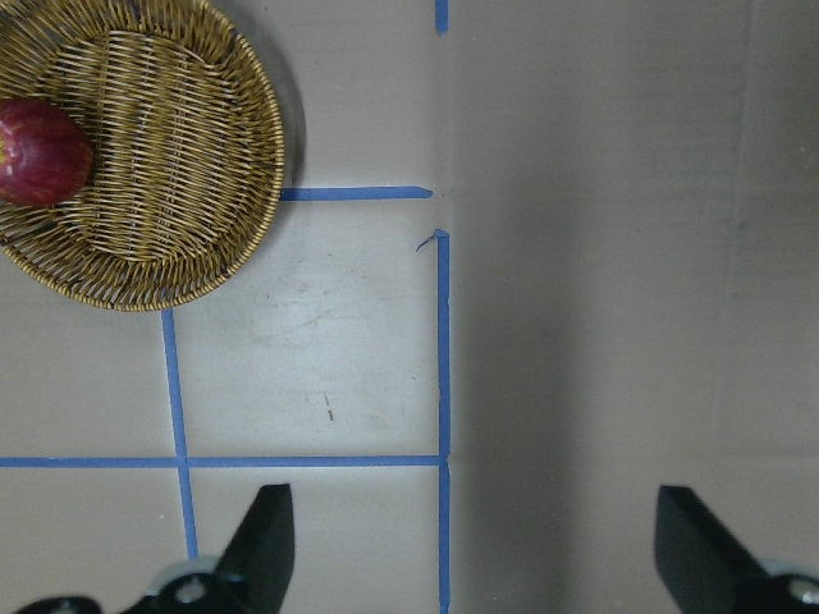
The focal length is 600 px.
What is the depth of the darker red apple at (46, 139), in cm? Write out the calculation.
Physical size ≈ 7.4 cm
Edges: (46, 102), (46, 206)
Apparent size = 206 − 102 = 104 px
Distance from the camera = focal length × physical size / apparent size = 600 × 7.4 / 104 = 42.7 cm
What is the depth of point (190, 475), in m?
0.55
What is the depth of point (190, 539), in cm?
56.5
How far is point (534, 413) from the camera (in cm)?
52.8
